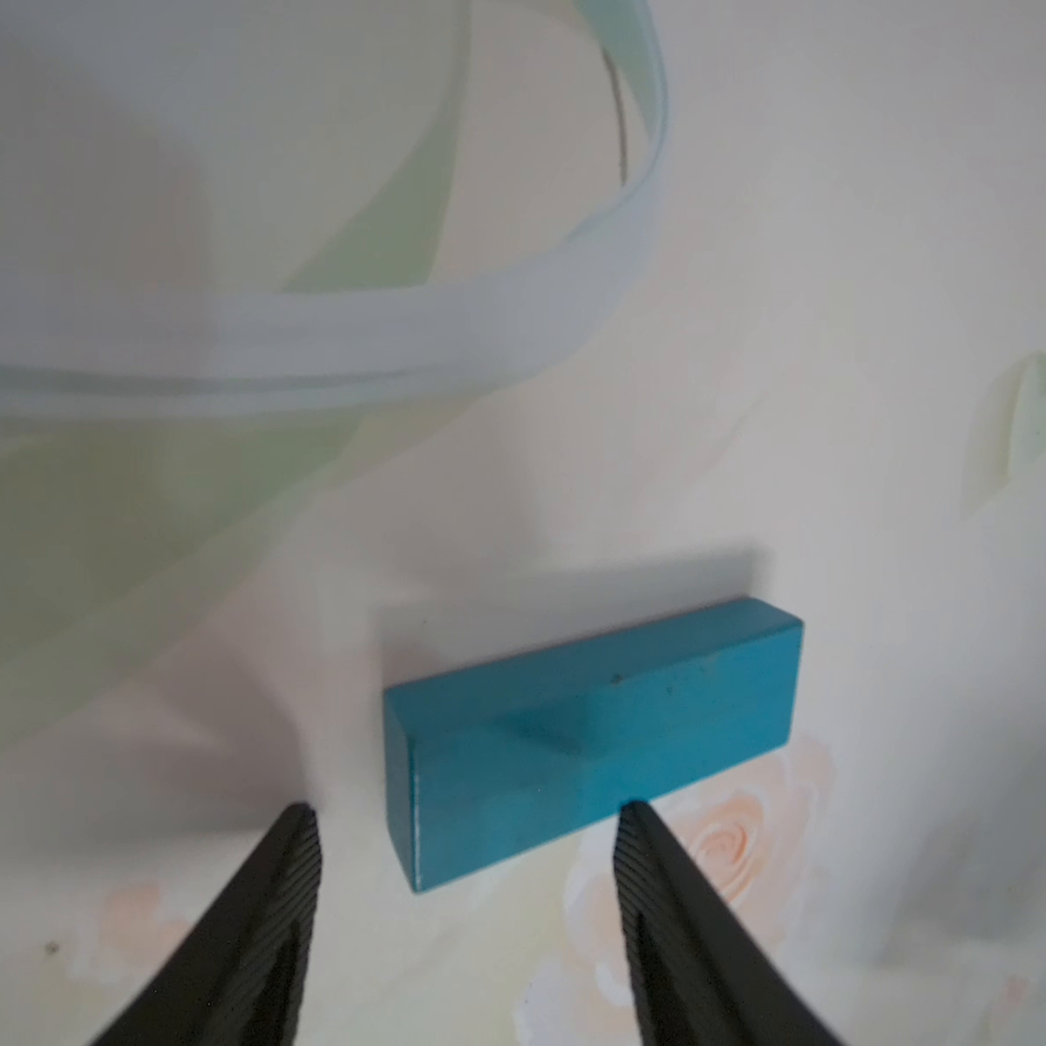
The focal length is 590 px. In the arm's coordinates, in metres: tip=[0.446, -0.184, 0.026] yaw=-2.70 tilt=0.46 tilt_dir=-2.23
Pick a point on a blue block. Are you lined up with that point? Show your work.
Blue block: pixel (524, 743)
Where the gripper would land: (465, 817)
Offset right in the picture ≈ 0.011 m
Offset up in the picture ≈ 0.010 m
Picture right, in the arm's axes = (cos(yaw), sin(yaw)) = (cos(-2.70), sin(-2.70)) = (-0.904, -0.427)
Picture up, in the arm's axes = (-sin(yaw), cos(yaw)) = (0.427, -0.904)
Move = offset right * picture right + offset up * picture up = 0.011 * (-0.904, -0.427) + 0.010 * (0.427, -0.904) = (-0.006, -0.014) m
Target = tip + move = (0.446, -0.184) + (-0.006, -0.014) = (0.440, -0.198) m
Length of the move = sqrt((-0.006)^2 + (-0.014)^2) = 0.015 m
Lined up (within 0.02 m)? 0.015 < 0.02, so yes
